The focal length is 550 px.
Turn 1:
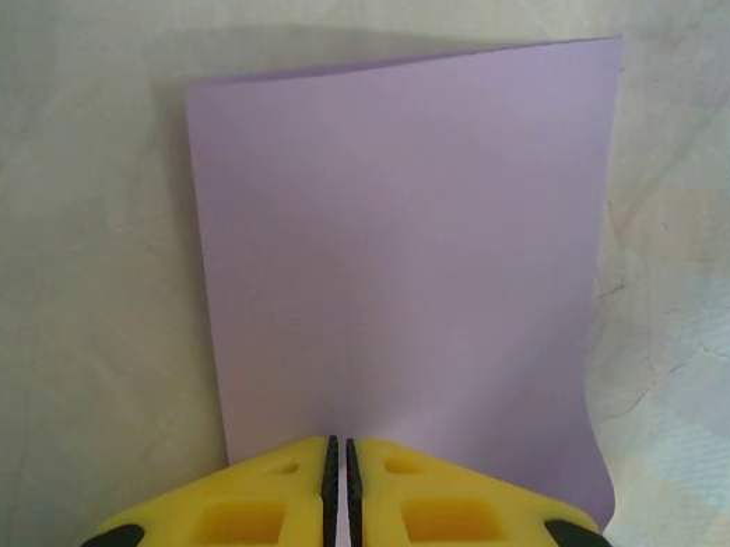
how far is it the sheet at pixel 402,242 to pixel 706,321 Straight line: 16.5 cm.
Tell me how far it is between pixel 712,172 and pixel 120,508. Around 17.6 cm.
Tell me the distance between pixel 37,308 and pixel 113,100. Estimated: 2.4 cm.
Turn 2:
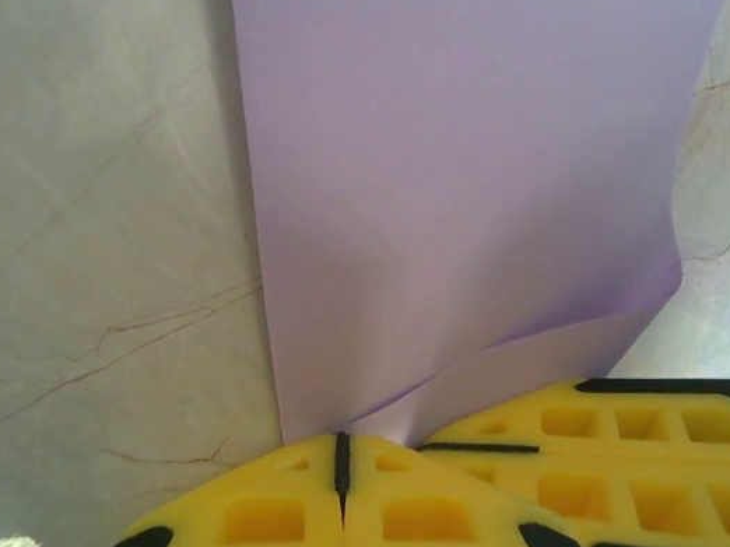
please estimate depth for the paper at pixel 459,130 The paper at pixel 459,130 sits about 8.0 cm away.
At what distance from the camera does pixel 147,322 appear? Maybe 6.4 cm.
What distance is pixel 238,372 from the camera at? I'd say 7.5 cm.
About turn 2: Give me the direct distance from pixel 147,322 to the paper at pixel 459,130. They're about 5.0 cm apart.
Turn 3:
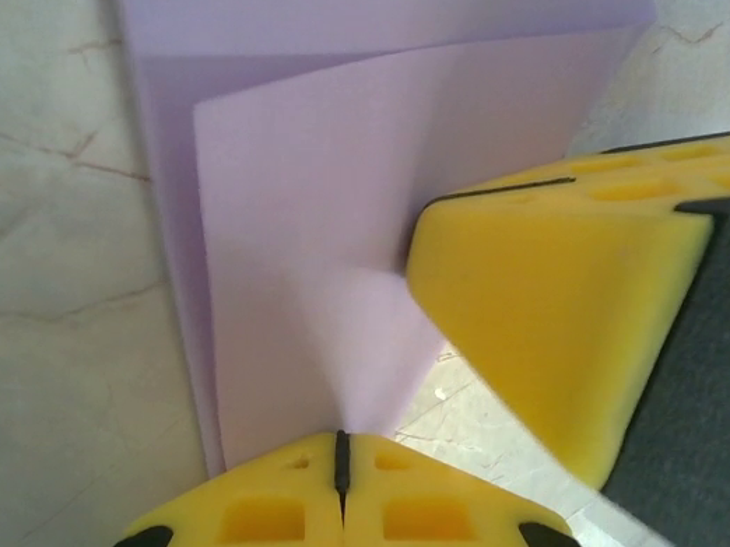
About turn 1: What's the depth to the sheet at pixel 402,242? 9.0 cm or so.
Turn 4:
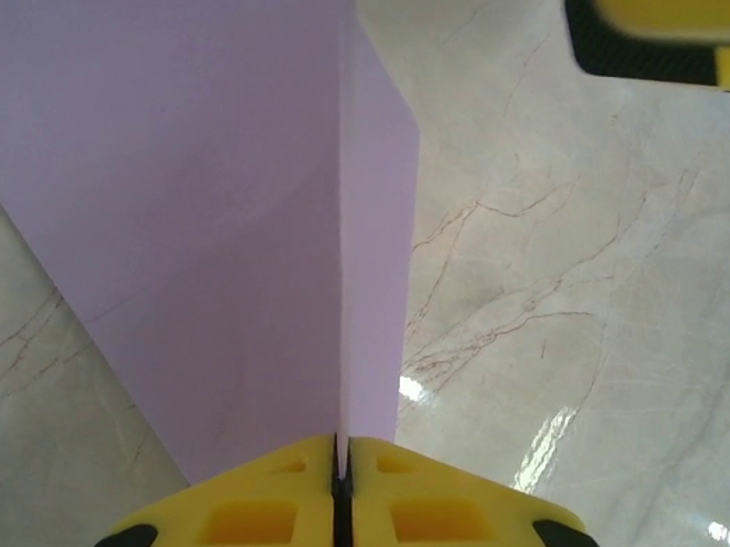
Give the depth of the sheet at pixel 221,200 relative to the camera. About 11.6 cm.
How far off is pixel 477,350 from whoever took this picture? Roughly 15.3 cm.
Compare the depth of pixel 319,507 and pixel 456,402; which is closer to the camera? Pixel 319,507 is closer.
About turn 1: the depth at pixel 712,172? It's roughly 16.6 cm from the lens.
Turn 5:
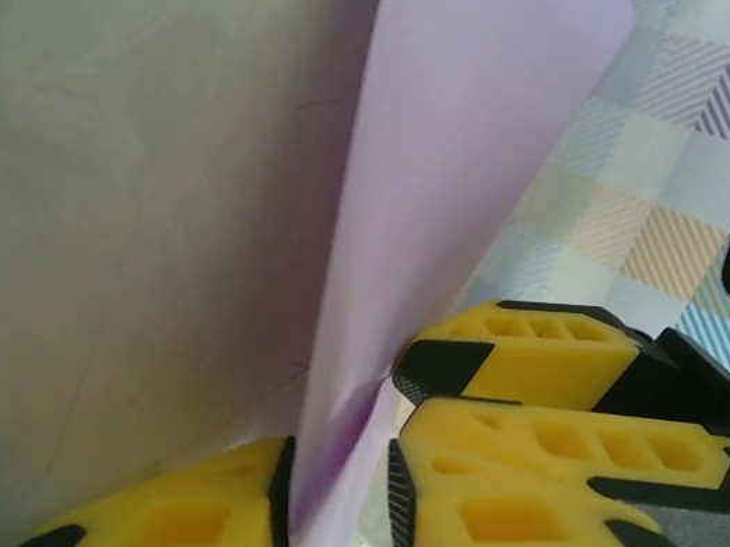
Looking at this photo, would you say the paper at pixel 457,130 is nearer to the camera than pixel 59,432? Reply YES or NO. NO.
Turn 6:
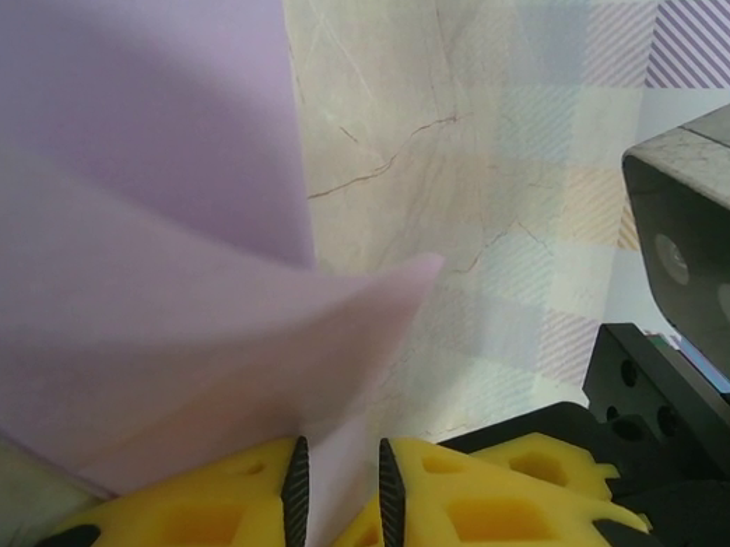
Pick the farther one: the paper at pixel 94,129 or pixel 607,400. Pixel 607,400 sits farther back.
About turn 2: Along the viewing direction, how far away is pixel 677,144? Around 11.7 cm.
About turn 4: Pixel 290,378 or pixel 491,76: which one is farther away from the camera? Pixel 491,76 is further away.
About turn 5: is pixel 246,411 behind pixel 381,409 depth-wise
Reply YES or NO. NO.
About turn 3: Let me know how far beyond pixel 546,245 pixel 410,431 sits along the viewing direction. Roughly 4.1 cm.
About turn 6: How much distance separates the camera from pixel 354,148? Roughly 10.6 cm from the viewpoint.
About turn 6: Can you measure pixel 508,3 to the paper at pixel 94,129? My estimate is 14.6 cm.
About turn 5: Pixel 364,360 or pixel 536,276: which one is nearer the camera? It's pixel 364,360.
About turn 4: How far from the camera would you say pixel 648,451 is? About 18.8 cm.
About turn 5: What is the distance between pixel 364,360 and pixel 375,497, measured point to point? They're about 9.5 cm apart.
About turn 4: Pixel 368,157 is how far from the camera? About 13.9 cm.
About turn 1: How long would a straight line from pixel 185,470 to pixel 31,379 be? Looks like 2.7 cm.
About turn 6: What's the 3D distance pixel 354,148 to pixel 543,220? Just about 17.7 cm.
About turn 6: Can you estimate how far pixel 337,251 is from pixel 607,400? It comes to 8.5 cm.
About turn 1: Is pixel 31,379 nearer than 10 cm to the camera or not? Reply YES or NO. YES.
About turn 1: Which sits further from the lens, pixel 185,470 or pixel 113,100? I'd go with pixel 185,470.
